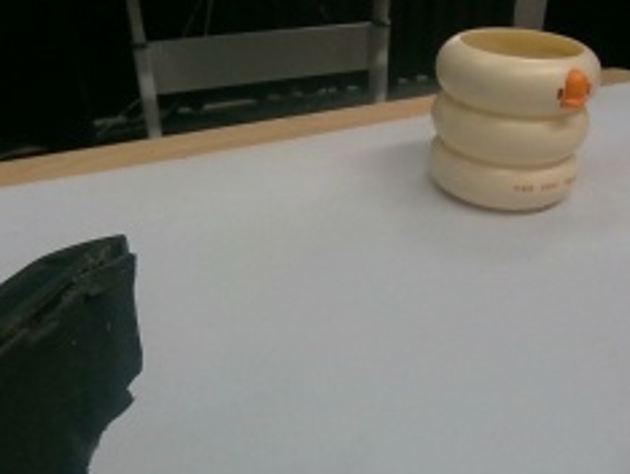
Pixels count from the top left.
Compared with the left side of the image, does the right side show more or less of the cup? Answer: More.
Would the cup be left of centre in a horizontally flipped copy of this image? Answer: Yes.
